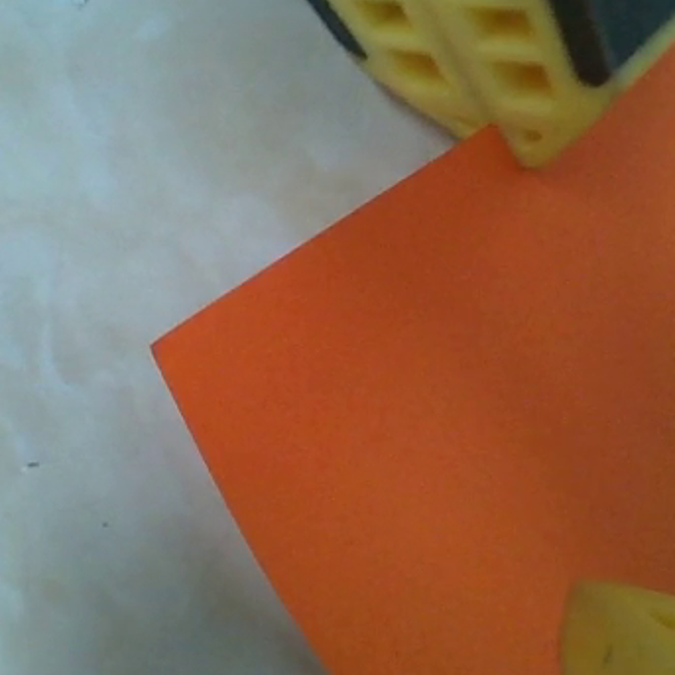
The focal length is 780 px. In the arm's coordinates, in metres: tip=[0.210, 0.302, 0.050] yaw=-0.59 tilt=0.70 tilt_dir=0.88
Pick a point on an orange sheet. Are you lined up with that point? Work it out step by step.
Orange sheet: pixel (607, 365)
Going straight down, the gripper lands at: (253, 591)
Offset right in the image ≈ 0.065 m
Offset up in the image ≈ 0.040 m
Image right, in the arm's axes = (cos(yaw), sin(yaw)) = (cos(-0.59), sin(-0.59)) = (0.831, -0.556)
Image up, in the arm's axes = (-sin(yaw), cos(yaw)) = (0.556, 0.831)
Move = offset right * image right + offset up * image up = 0.065 * (0.831, -0.556) + 0.040 * (0.556, 0.831) = (0.076, -0.003) m
New position = tip + move = (0.210, 0.302) + (0.076, -0.003) = (0.286, 0.299) m
Length of the move = sqrt(0.076^2 + (-0.003)^2) = 0.076 m
Lined up (within 0.02 m)? 0.076 >= 0.02, so no
